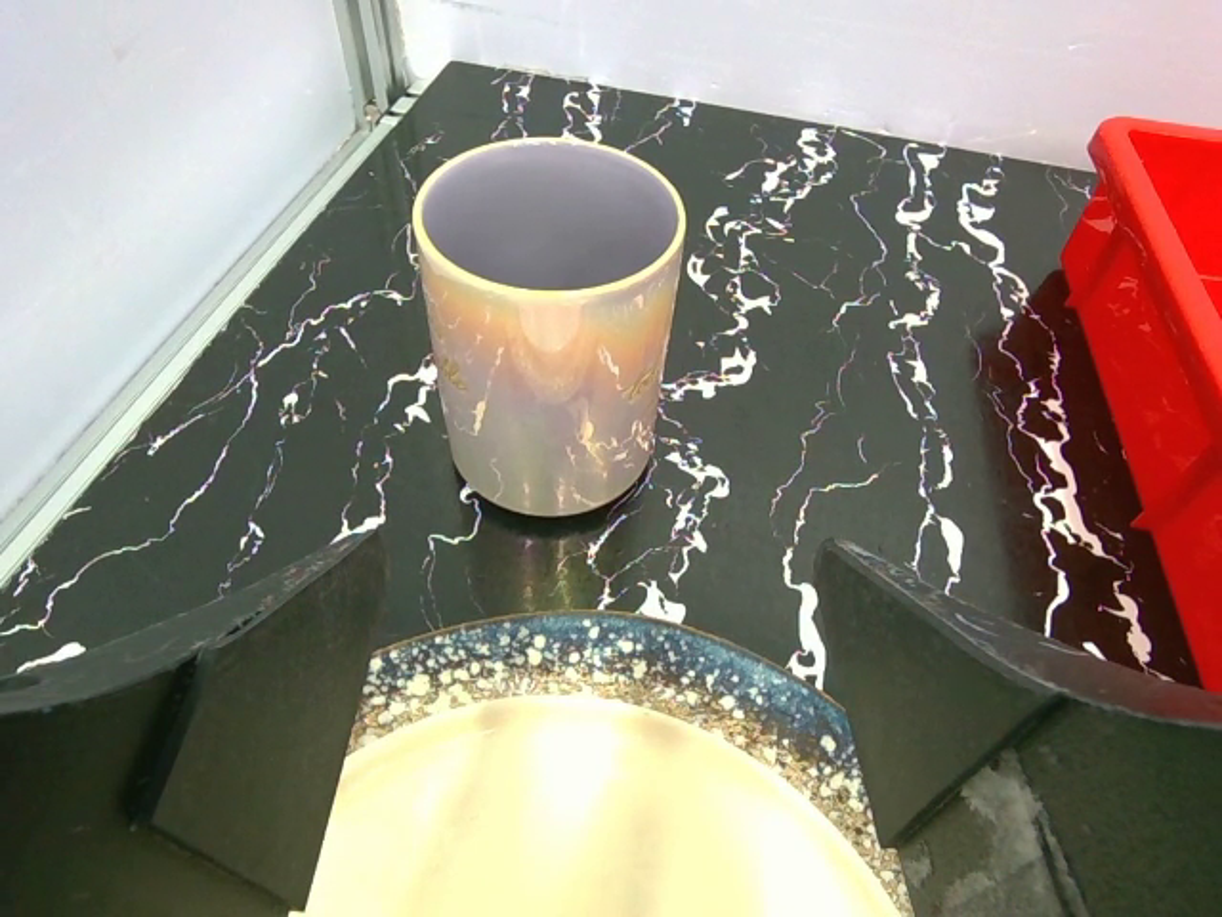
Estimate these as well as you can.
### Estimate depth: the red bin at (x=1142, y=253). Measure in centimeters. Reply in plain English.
Relative to the camera, the red bin at (x=1142, y=253) sits at a depth of 32.4 centimeters.

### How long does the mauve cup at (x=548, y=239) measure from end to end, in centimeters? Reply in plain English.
The real-world length of the mauve cup at (x=548, y=239) comes to approximately 13.5 centimeters.

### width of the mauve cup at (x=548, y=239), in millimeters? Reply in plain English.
A grasp on the mauve cup at (x=548, y=239) requires a jaw opening of about 80 millimeters.

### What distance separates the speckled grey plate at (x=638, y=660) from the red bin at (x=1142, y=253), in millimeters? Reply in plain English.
The distance from the speckled grey plate at (x=638, y=660) to the red bin at (x=1142, y=253) is 285 millimeters.

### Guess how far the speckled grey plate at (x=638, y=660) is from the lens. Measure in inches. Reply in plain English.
The range from the camera to the speckled grey plate at (x=638, y=660) is 9.8 inches.

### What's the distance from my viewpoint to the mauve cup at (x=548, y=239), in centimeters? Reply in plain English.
From the viewpoint of this photo, the mauve cup at (x=548, y=239) is 27.9 centimeters away.

